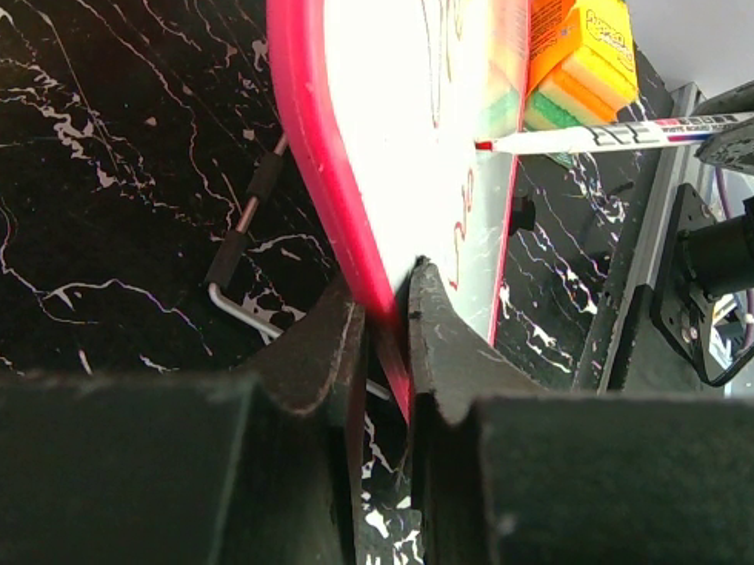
Ignoring left-right and up-down, how far ahead of the fingers along the gripper's axis is the marker near (x=663, y=133)? Give it in cm. Answer in a sentence.
Answer:
Projected onto the approach axis, the distance from the fingertips to the marker near (x=663, y=133) comes to 8.3 cm.
Where does the marker near (x=663, y=133) sit, left or right, with respect to the gripper? Answer in a sentence.
Answer:
With the gripper as reference, the marker near (x=663, y=133) sits to the right.
